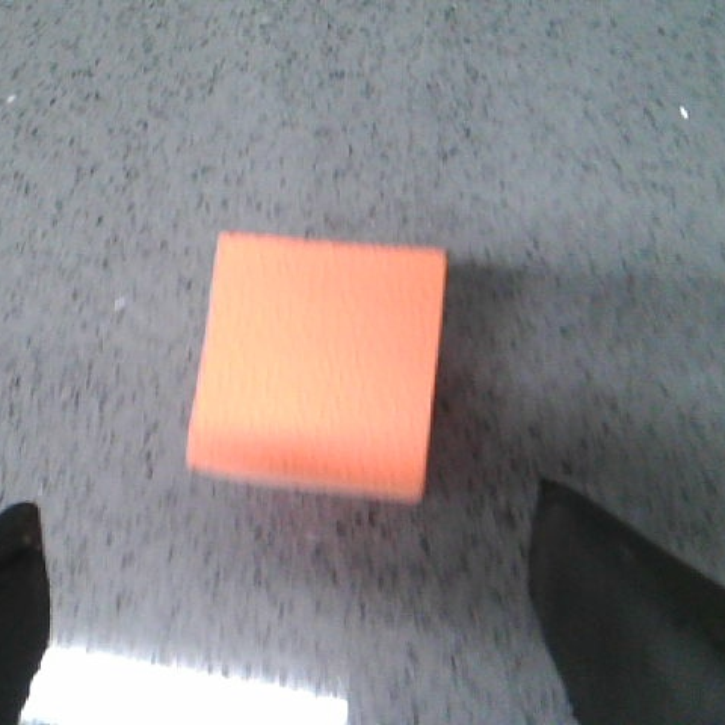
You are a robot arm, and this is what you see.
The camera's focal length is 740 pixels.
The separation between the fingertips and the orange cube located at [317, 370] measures 7.8 centimeters.
